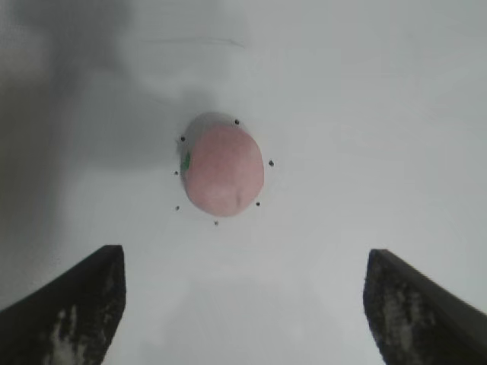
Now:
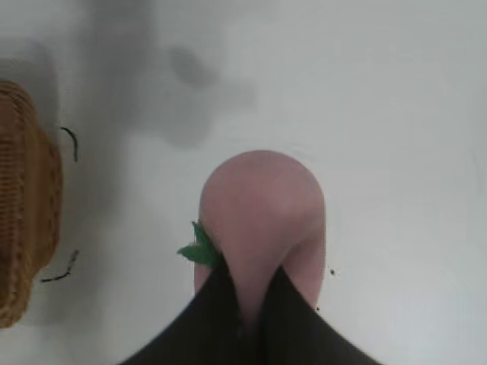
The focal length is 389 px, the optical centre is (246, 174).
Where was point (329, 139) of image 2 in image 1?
[260, 24]
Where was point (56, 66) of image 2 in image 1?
out of view
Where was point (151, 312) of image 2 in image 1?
[77, 235]
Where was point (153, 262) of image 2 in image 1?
[74, 180]
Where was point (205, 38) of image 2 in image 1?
out of view
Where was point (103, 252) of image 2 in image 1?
[14, 173]
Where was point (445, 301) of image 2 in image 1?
[393, 187]
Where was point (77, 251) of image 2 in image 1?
out of view
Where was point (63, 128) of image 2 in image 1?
out of view
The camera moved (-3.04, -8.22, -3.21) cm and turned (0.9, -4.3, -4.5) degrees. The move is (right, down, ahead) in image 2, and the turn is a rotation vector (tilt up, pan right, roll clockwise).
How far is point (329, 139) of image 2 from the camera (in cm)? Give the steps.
Same point in image 1: (260, 24)
Lens distortion: small
Without the rotation = (260, 24) rotated by (-0.9, 4.3, 4.5) degrees = (301, 33)
Disparity in y = 33 - 139 = -106 px
Pixels from centre = 33 - 174 = -141 px
Depth = (focal length * move down - pixels from centre * move ahead) / disparity = (389 * (-8.22) - (-141) * (-3.21)) / (-106) = (-3197.58 - 452.61) / (-106) = -3650.19 / (-106) = 34.4 cm
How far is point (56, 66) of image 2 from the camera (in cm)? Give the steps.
Same point in image 1: out of view, so can't triangulate
Estimated depth: about 37.8 cm
